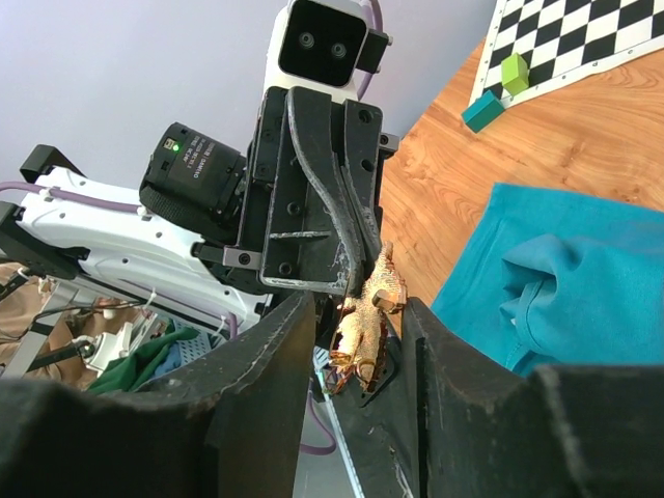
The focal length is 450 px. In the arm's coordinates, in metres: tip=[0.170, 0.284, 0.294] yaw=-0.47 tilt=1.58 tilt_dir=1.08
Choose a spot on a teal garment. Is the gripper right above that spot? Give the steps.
Teal garment: at (593, 280)
Going straight down, the gripper lands at: (364, 304)
Gap right in the picture: about 0.038 m
Gap up in the picture: about 0.070 m
Picture right, in the arm's axes = (cos(yaw), sin(yaw)) = (cos(-0.47), sin(-0.47)) = (0.892, -0.453)
Picture up, in the arm's axes = (-sin(yaw), cos(yaw)) = (0.453, 0.892)
Move = gap right * picture right + gap up * picture up = 0.038 * (0.892, -0.453) + 0.070 * (0.453, 0.892) = (0.066, 0.045) m
Target = tip + move = (0.170, 0.284) + (0.066, 0.045) = (0.236, 0.329) m
Length of the move = sqrt(0.066^2 + 0.045^2) = 0.080 m
Lined up (within 0.02 m)? 0.080 >= 0.02, so no
